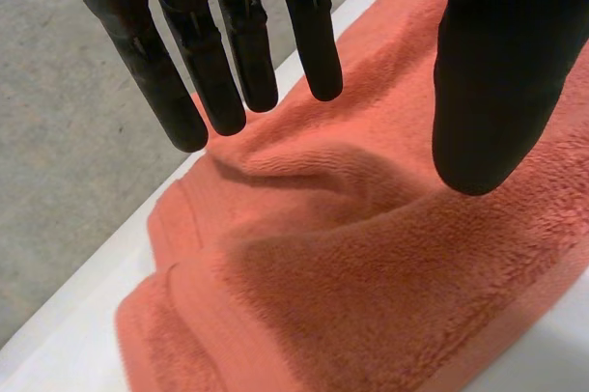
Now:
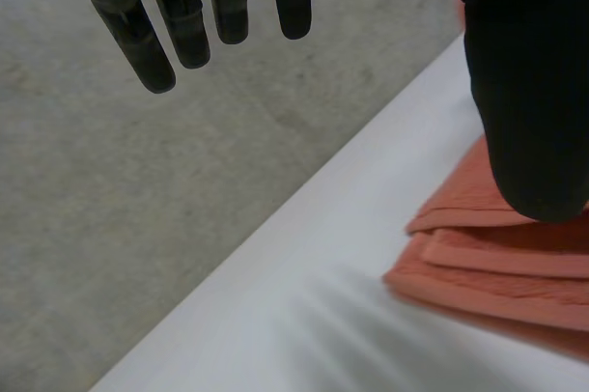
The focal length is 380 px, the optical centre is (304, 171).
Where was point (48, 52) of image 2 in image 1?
out of view
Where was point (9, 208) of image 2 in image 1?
out of view
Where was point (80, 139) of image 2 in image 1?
out of view
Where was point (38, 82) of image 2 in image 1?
out of view
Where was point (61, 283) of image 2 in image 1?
out of view
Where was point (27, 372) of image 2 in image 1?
out of view
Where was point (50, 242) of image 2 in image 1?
out of view
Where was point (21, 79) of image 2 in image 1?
out of view
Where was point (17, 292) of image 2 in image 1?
out of view
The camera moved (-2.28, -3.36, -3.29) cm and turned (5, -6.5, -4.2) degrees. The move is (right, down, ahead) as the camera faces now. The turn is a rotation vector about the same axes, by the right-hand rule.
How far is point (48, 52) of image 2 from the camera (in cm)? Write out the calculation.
Same point in image 1: out of view, so can't triangulate
Estimated depth ≈ 53.9 cm
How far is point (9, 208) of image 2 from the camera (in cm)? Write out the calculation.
Same point in image 1: out of view, so can't triangulate
Estimated depth ≈ 53.7 cm
